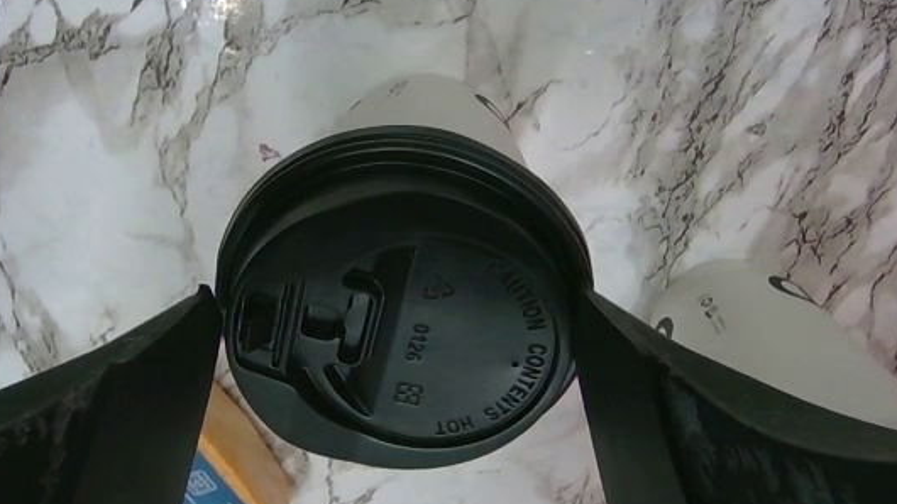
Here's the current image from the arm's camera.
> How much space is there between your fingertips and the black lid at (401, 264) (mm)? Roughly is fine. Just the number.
17
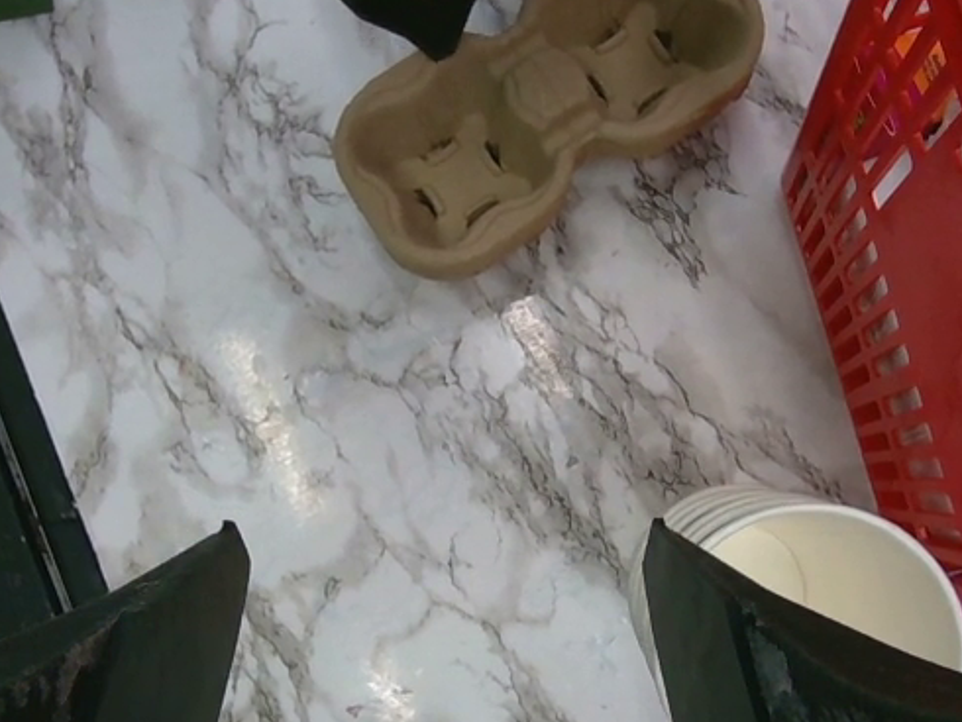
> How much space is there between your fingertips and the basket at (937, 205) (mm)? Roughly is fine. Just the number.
214
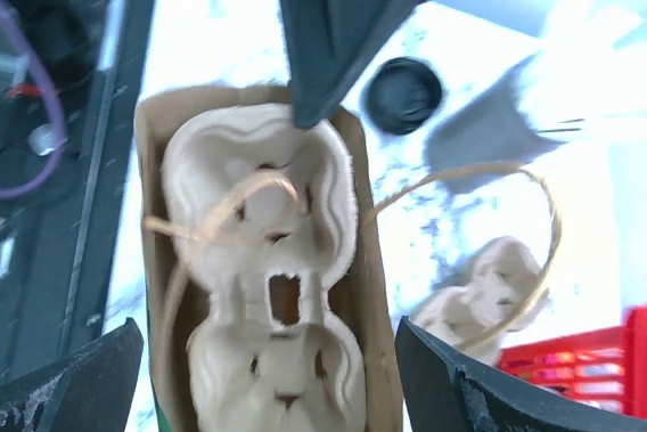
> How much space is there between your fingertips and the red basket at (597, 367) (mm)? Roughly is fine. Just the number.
371
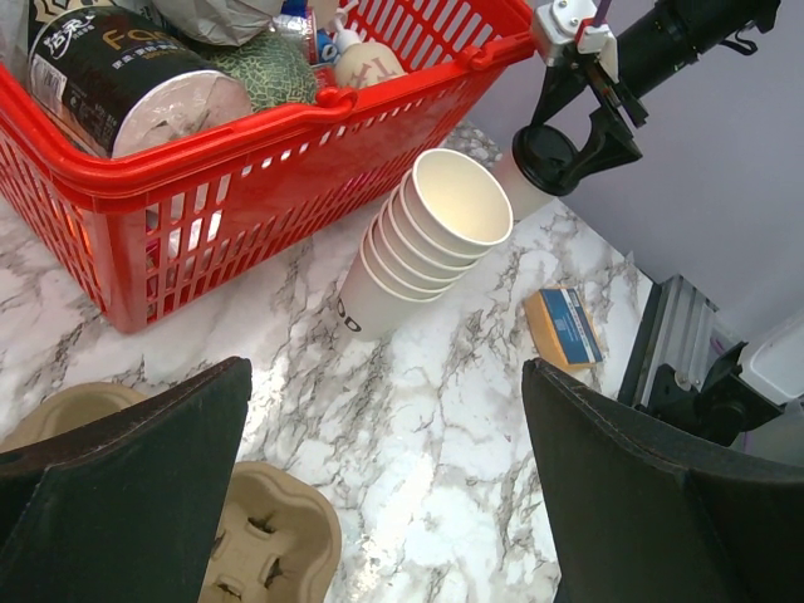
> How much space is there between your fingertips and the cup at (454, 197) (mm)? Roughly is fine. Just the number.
291
